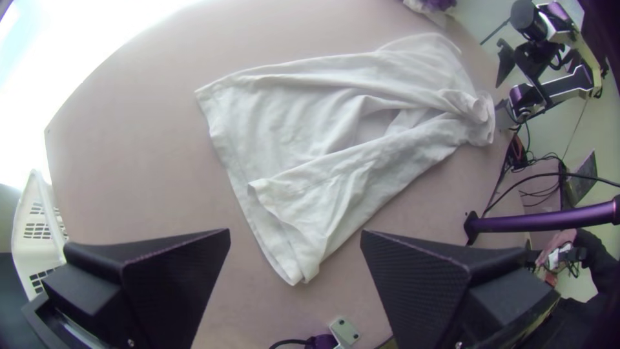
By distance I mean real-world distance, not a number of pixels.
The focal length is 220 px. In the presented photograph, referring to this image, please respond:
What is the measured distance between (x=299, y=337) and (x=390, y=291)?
261 millimetres

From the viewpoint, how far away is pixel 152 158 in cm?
28.1

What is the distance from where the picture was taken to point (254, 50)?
0.33 m

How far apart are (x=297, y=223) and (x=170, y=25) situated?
45.7 centimetres

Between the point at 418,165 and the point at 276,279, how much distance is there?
28.1 cm

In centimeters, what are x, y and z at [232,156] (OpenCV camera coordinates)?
(-8.5, -3.1, 29.6)

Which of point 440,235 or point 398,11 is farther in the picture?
point 398,11

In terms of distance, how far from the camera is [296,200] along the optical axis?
0.28 m

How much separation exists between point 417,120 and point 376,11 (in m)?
0.30

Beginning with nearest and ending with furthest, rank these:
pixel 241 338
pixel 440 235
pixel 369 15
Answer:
pixel 241 338 < pixel 440 235 < pixel 369 15

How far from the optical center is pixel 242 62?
324 mm

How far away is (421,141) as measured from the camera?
12.63 inches

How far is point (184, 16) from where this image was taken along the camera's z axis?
13.09 inches

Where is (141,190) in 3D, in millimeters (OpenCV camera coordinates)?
(-225, 17, 271)

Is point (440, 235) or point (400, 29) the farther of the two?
point (400, 29)

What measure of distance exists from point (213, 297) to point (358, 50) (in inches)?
18.69

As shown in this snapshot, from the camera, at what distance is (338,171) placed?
0.927 ft

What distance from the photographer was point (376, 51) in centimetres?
36.3

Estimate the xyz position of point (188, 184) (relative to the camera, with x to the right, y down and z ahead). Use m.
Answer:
(-0.145, 0.008, 0.282)

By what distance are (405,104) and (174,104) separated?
0.39m

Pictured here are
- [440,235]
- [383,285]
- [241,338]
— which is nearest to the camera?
[383,285]

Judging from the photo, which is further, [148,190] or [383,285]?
[148,190]

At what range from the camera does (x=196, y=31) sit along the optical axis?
12.89 inches
